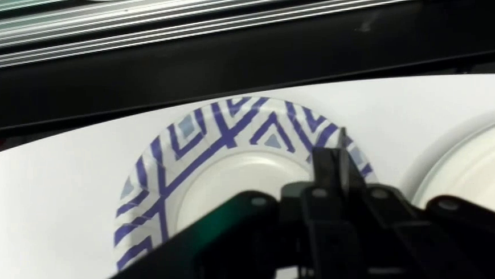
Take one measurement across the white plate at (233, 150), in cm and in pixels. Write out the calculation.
Physical span ≈ 12.8 cm
Opposite edges: (117, 208), (320, 115)
Span in pixels = √((320 - 117)² + (208 - 115)²) = 223 px
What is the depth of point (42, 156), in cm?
29.9
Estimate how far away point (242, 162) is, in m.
0.272
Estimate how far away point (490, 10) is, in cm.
30.3
